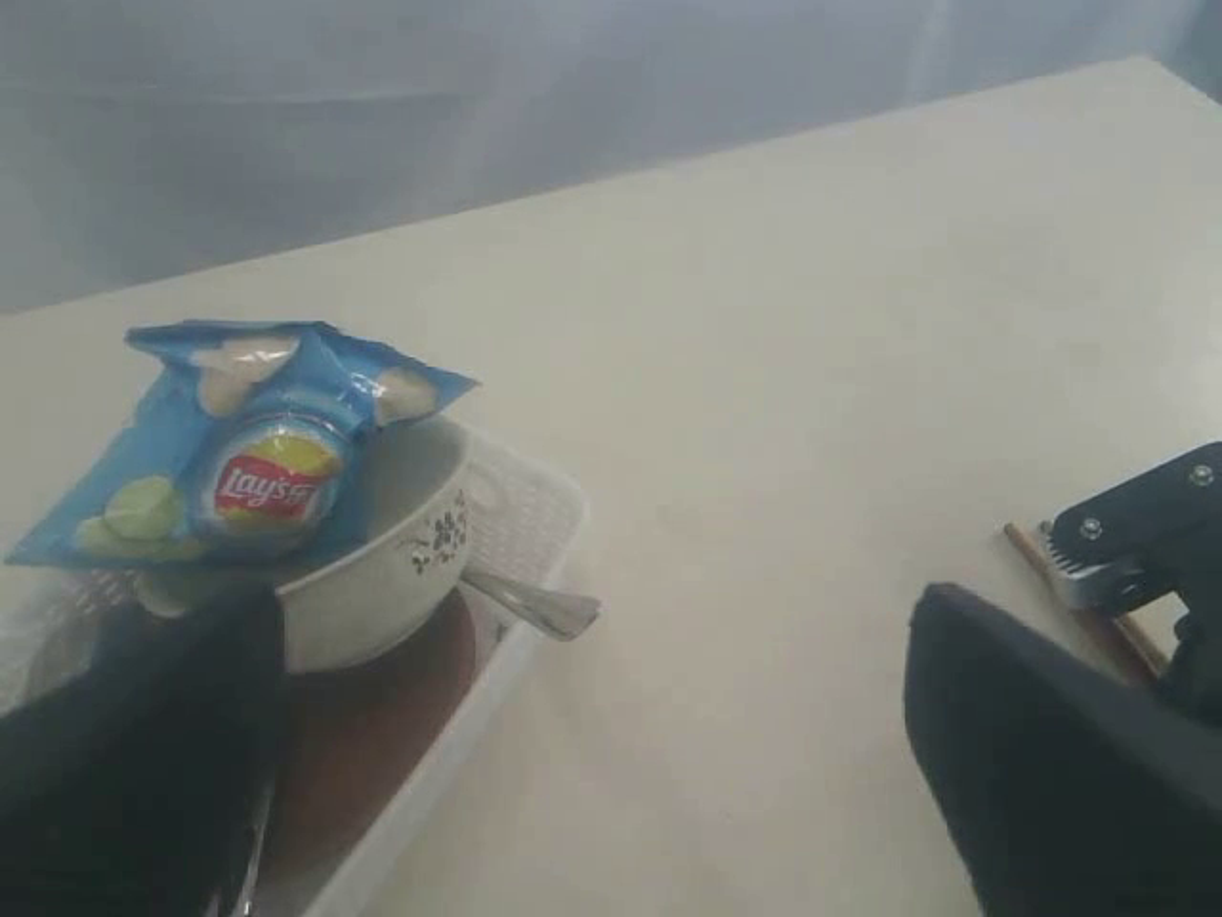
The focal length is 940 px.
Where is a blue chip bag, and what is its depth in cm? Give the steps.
Location: (235, 463)
Endpoints: (241, 323), (241, 562)
Size in pixels = 562 - 323 = 239 px
Actual size ≈ 8.8 cm
Distance = focal length × actual size / size in pixels = 940 × 8.8 / 239 = 34.6 cm
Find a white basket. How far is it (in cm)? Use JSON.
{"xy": [527, 511], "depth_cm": 47.7}
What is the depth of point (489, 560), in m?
0.457
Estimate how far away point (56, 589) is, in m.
0.344
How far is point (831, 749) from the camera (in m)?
0.414
